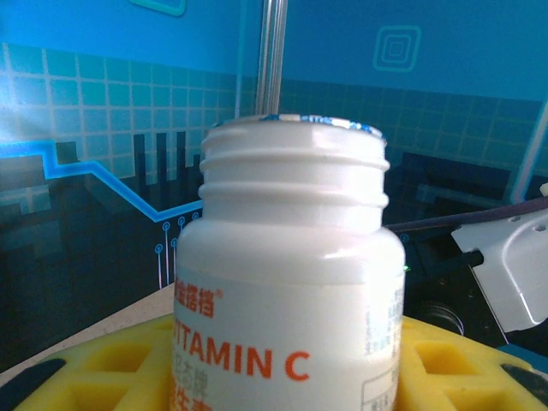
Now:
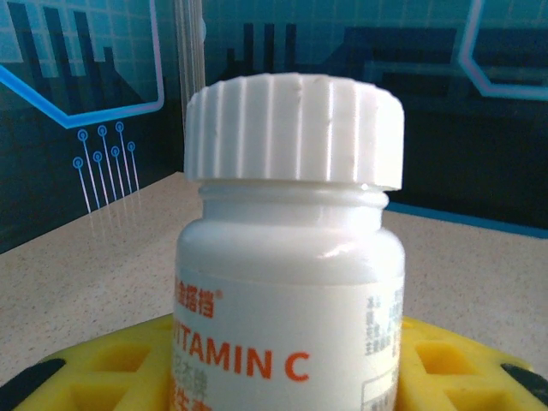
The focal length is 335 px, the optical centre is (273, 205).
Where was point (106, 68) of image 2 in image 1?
[193, 171]
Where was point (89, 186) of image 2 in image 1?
[164, 266]
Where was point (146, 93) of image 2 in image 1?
hidden
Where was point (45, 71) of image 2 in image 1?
[148, 180]
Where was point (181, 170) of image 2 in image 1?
hidden
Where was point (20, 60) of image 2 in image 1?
[133, 174]
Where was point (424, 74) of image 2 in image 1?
[475, 204]
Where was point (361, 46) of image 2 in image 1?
[417, 171]
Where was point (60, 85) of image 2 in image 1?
[157, 189]
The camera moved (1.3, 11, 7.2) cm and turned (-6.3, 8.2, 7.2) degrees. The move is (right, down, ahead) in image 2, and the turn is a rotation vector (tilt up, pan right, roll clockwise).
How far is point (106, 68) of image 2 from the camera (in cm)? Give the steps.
Match in image 1: (193, 171)
Lens distortion: small
With the camera's turn undone = (193, 171) rotated by (6.3, -8.2, -7.2) degrees = (132, 145)
Shift in y = 145 - 68 = 77 px
Pixels from centre = 145 - 205 = -60 px
Depth = (focal length * move down - pixels from centre * move ahead) / shift = (335 * 11 - (-60) * 7.2) / 77 = (3685 - (-432)) / 77 = 4117 / 77 = 53.5 cm
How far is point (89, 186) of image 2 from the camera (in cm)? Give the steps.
Match in image 1: (164, 266)
Lens distortion: small
With the camera's turn undone = (164, 266) rotated by (6.3, -8.2, -7.2) degrees = (117, 248)
Shift in y = 248 - 186 = 62 px
Pixels from centre = 248 - 205 = 43 px
Depth = (focal length * move down - pixels from centre * move ahead) / shift = (335 * 11 - 43 * 7.2) / 62 = (3685 - 309.6) / 62 = 3375.4 / 62 = 54.4 cm
